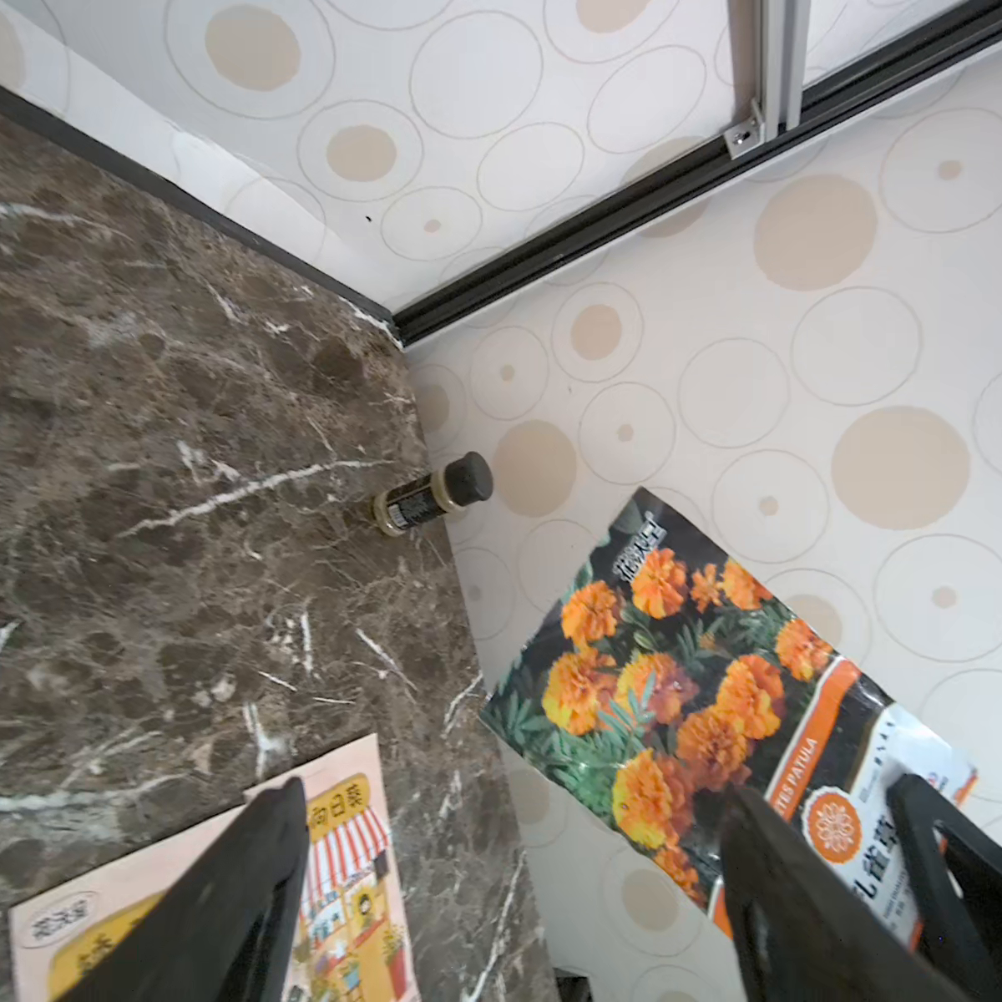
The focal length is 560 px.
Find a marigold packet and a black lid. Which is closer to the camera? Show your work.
Marigold packet: pixel (671, 690), depth ≈ 22.3 cm
Black lid: pixel (471, 482), depth ≈ 46.1 cm
Compare the depths: 22.3 < 46.1
Answer: marigold packet
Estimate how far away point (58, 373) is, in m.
0.292
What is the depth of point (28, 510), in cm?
26.3
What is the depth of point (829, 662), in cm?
23.0
